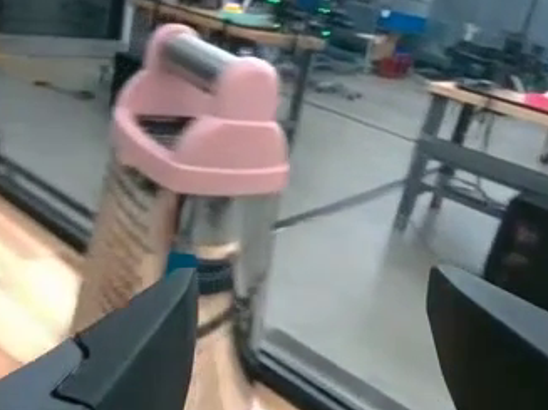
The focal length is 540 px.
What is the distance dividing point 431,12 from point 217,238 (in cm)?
509.5

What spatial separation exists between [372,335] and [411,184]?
1.255 meters

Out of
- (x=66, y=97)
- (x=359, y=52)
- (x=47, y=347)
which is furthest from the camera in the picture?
(x=359, y=52)

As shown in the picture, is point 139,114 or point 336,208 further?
point 336,208

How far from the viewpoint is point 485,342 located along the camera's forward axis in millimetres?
84

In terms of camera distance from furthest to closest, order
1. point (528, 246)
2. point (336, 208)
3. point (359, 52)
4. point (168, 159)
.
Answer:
point (359, 52), point (336, 208), point (528, 246), point (168, 159)

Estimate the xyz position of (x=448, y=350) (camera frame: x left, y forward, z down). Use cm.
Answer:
(-3.1, 9.6, 2.6)

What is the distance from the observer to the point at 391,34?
4.988 meters

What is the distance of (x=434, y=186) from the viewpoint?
10.476ft

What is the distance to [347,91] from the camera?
5.310m

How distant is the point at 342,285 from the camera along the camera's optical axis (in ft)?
7.893

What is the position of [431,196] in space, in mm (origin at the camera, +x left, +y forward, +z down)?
(-1030, 3570, -56)

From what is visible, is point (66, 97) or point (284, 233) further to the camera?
point (66, 97)

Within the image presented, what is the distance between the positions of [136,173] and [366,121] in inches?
190.57

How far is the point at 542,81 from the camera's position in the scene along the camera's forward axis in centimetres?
286.9

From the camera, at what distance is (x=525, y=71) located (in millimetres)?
2901

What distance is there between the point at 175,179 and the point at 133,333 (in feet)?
0.668

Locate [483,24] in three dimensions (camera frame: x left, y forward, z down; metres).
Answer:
(-1.762, 4.565, -1.521)

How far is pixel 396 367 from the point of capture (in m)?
1.961

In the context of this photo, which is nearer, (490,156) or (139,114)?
(139,114)

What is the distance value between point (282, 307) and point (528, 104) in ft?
4.881

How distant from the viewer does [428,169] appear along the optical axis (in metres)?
3.174

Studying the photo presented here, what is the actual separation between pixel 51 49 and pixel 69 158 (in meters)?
2.362
